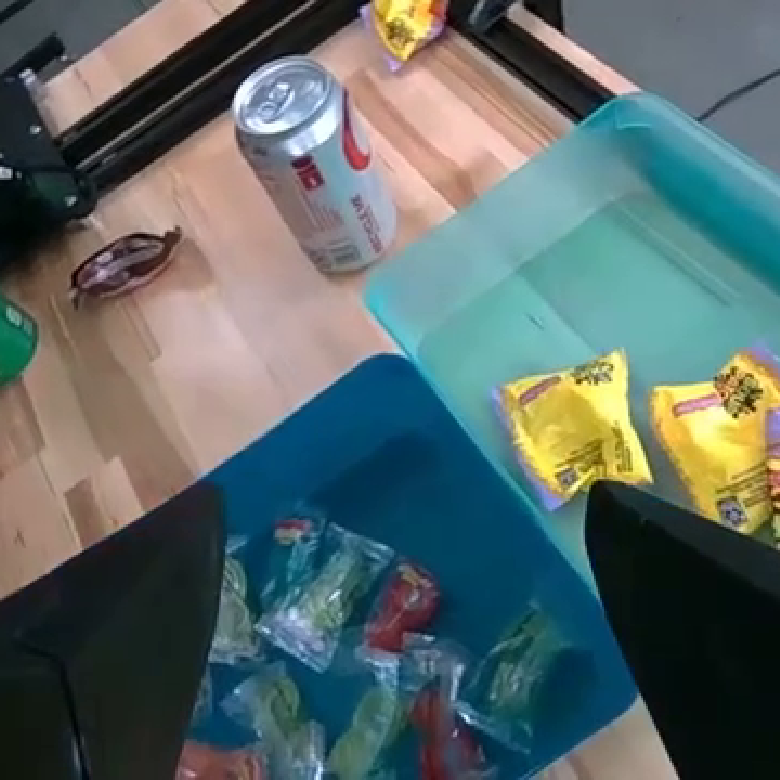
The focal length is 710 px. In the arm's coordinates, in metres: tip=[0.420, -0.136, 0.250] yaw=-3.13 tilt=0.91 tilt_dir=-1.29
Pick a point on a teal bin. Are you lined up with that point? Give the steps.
Teal bin: at (661, 239)
Where the gripper would land if lowered straight down: (549, 684)
Offset right in the image ≈ 0.092 m
Offset up in the image ≈ 0.231 m
Image right, in the arm's axes = (cos(yaw), sin(yaw)) = (cos(-3.13), sin(-3.13)) = (-1.000, -0.012)
Image up, in the arm's axes = (-sin(yaw), cos(yaw)) = (0.012, -1.000)
Move = offset right * image right + offset up * image up = 0.092 * (-1.000, -0.012) + 0.231 * (0.012, -1.000) = (-0.089, -0.232) m
New position = tip + move = (0.420, -0.136) + (-0.089, -0.232) = (0.331, -0.368) m
Length of the move = sqrt((-0.089)^2 + (-0.232)^2) = 0.248 m
Lined up (within 0.02 m)? 0.248 >= 0.02, so no
